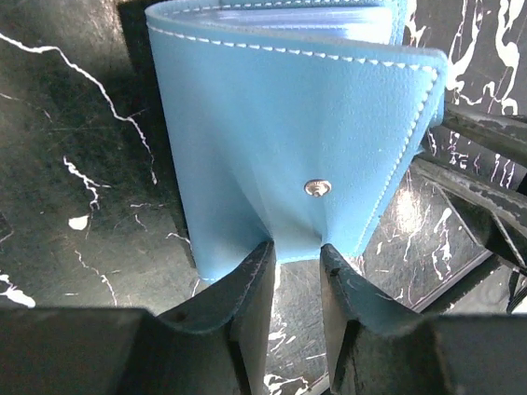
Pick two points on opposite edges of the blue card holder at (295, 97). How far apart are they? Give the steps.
True size ≈ 8.0 cm
Edge pixels: (171, 144), (442, 95)
Size in pixels = sqrt((442 - 171)^2 + (144 - 95)^2) = 275 px
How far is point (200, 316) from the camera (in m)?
0.074
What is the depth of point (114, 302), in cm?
14.3
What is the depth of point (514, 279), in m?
0.377
